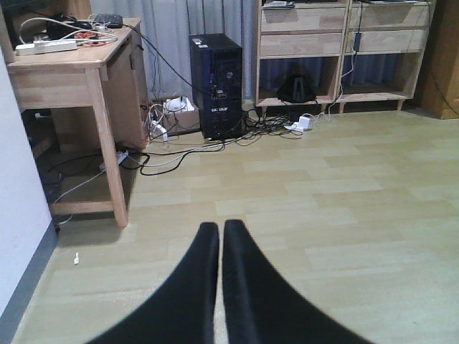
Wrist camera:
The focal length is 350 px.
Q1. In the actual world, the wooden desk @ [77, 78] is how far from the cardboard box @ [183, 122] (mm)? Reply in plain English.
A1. Somewhere around 1153 mm.

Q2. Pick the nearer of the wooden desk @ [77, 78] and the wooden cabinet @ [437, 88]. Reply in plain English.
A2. It looks like the wooden desk is nearer.

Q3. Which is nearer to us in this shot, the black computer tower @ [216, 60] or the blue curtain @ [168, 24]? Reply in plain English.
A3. the black computer tower

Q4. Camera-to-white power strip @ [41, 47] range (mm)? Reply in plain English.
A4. Maybe 1330 mm.

